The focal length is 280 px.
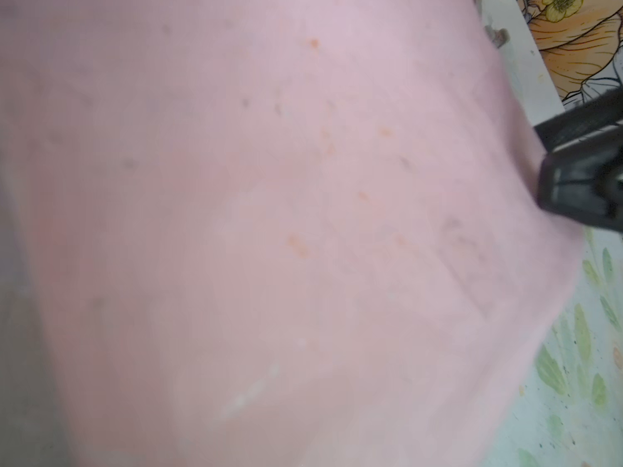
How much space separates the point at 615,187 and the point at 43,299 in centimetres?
16.2

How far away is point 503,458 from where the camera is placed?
0.602ft

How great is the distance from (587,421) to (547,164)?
0.928 ft

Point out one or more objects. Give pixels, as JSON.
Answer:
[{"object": "pink paper", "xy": [252, 238]}]

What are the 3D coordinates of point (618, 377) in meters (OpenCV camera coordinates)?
(0.305, 0.134, 0.306)

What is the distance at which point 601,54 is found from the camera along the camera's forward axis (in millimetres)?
437

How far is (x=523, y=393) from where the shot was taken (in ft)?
0.689

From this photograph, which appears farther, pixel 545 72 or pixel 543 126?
pixel 545 72

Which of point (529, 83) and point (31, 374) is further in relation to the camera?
point (529, 83)

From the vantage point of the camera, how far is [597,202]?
7.9 cm

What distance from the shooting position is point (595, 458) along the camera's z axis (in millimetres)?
244

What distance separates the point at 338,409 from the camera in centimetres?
7.5

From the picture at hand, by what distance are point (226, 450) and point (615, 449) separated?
1.150ft

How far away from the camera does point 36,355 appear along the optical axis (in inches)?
3.07

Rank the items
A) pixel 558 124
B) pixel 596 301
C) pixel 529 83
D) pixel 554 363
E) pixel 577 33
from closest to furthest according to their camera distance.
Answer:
pixel 558 124, pixel 554 363, pixel 596 301, pixel 529 83, pixel 577 33

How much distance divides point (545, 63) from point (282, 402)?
2.104ft

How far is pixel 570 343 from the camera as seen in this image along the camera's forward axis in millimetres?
266

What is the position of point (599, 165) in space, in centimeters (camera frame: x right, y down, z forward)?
(7.4, -1.6, 7.6)
